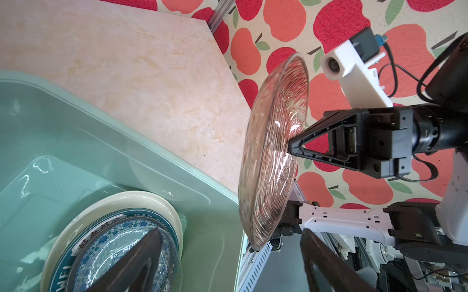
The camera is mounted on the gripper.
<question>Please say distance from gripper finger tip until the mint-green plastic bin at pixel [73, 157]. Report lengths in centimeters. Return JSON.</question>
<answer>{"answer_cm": 34}</answer>
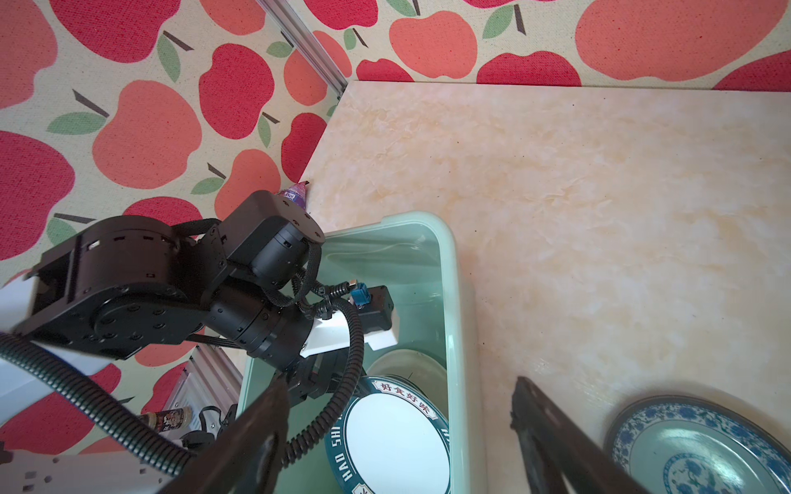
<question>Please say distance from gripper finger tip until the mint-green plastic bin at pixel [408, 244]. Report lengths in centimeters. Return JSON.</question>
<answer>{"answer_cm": 24}</answer>
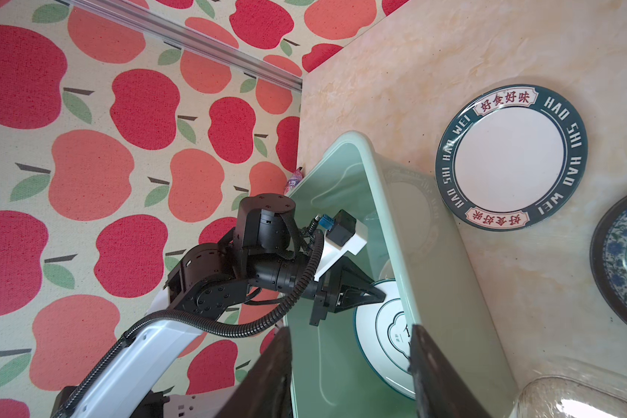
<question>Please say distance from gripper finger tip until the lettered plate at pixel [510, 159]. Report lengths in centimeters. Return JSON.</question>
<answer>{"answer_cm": 34}</answer>
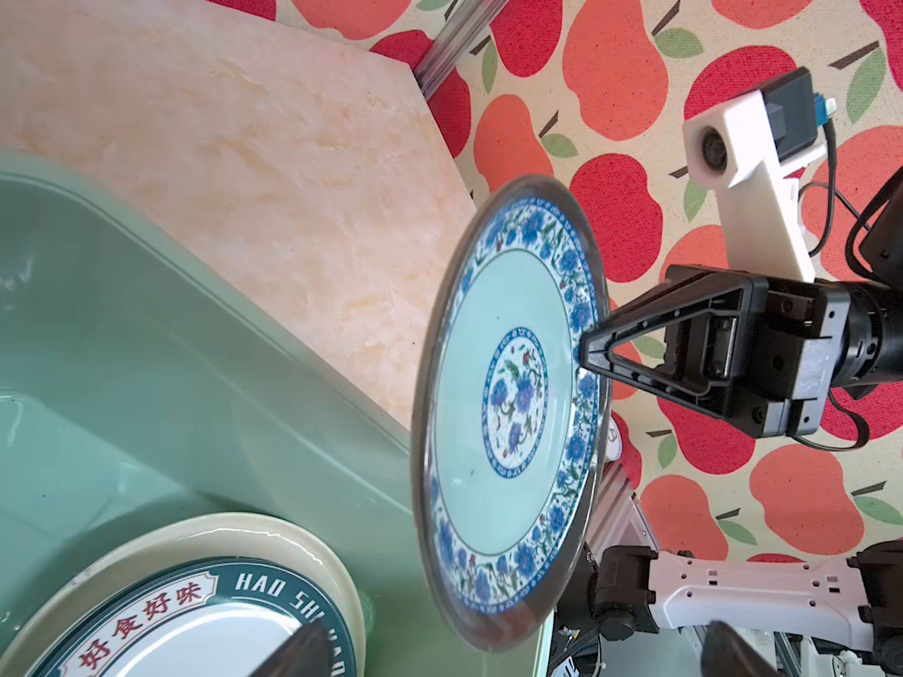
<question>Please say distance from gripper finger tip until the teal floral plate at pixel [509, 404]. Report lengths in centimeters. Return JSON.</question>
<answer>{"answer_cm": 8}</answer>
